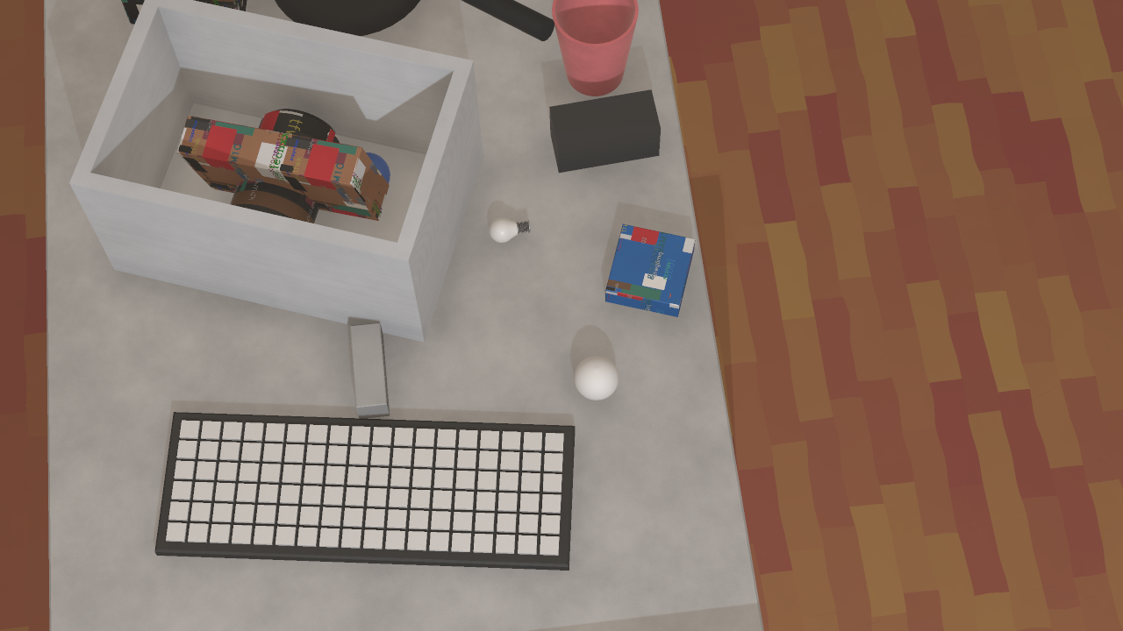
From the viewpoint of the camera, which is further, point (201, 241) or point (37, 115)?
point (37, 115)

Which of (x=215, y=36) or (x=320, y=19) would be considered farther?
(x=320, y=19)

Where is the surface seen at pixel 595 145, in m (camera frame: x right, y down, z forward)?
(0.031, -0.158, 1.791)

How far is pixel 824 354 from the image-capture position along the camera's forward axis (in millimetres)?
2468

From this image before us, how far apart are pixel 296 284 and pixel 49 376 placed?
247mm

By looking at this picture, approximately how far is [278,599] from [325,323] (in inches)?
10.30

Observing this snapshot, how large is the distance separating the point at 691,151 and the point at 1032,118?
0.463 metres

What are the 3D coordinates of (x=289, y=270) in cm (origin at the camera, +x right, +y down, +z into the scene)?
(-23.8, -3.9, 168.5)

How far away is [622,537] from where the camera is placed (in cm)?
167.7

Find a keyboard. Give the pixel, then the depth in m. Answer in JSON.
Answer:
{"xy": [368, 491], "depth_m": 1.683}

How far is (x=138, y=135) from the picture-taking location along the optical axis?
1733 millimetres

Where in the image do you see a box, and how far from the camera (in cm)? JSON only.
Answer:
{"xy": [284, 165], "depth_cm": 169.0}

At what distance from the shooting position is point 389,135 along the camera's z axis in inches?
71.52

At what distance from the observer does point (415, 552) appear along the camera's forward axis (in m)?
1.660

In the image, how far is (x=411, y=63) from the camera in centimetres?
168.4

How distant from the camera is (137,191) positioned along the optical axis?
1.632 metres

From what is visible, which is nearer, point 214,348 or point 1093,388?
point 214,348

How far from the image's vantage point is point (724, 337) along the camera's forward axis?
2480mm

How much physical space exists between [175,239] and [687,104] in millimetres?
1087
